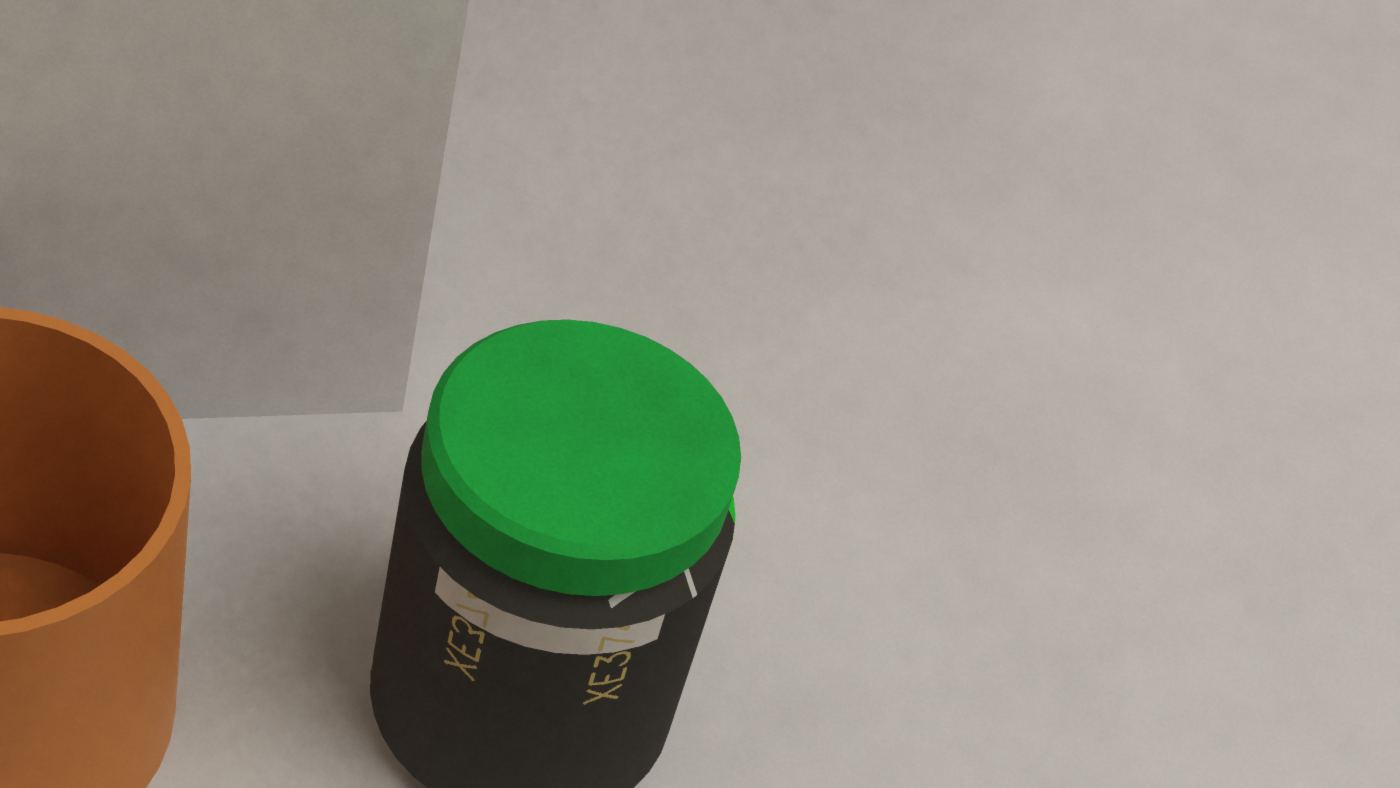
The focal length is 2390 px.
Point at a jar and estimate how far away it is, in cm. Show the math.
Position in the image: (553, 560)
Edges: (393, 535), (715, 588)
Size in pixels = sqrt((715 - 393)^2 + (588 - 535)^2) = 326 px
Real size ≈ 6.5 cm
Distance from the camera = focal length * real size / size in pixels = 2390 * 6.5 / 326 = 47.7 cm
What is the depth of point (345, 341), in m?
0.559
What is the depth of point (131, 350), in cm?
54.5
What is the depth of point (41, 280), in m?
0.523
